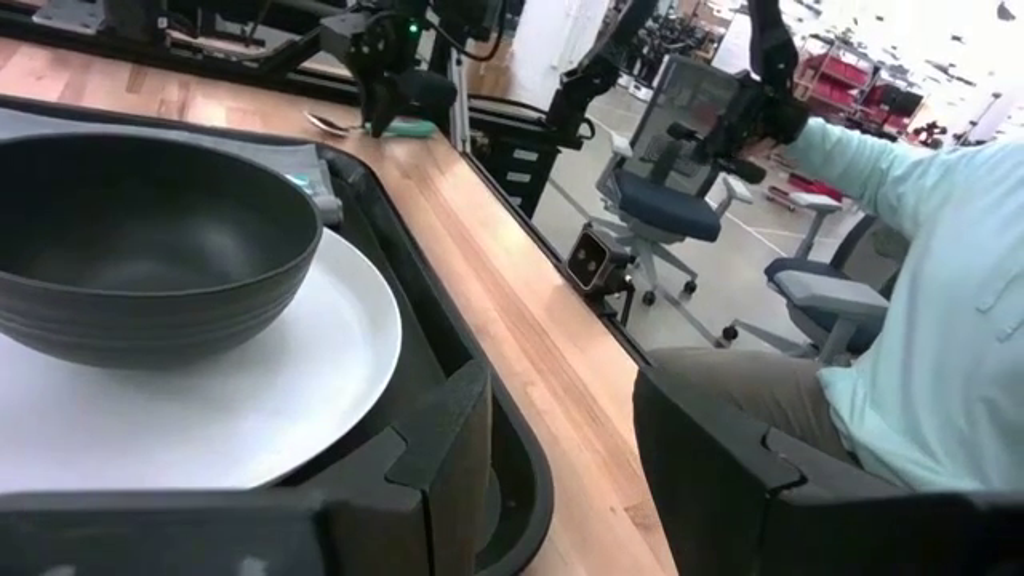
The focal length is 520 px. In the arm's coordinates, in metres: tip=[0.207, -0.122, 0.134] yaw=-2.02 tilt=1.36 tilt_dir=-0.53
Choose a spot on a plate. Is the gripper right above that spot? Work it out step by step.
Plate: at (215, 424)
Where the gripper would land: below the picture
Gap right in the picture ≈ -0.110 m
Gap up in the picture ≈ 0.094 m
Picture right, in the arm's axes = (cos(yaw), sin(yaw)) = (cos(-2.02), sin(-2.02)) = (-0.434, -0.901)
Picture up, in the arm's axes = (-sin(yaw), cos(yaw)) = (0.901, -0.434)
Move = gap right * picture right + gap up * picture up = -0.110 * (-0.434, -0.901) + 0.094 * (0.901, -0.434) = (0.132, 0.058) m
Target = tip + move = (0.207, -0.122) + (0.132, 0.058) = (0.339, -0.064) m
Length of the move = sqrt(0.132^2 + 0.058^2) = 0.144 m
Lined up (within 0.02 m)? 0.144 >= 0.02, so no
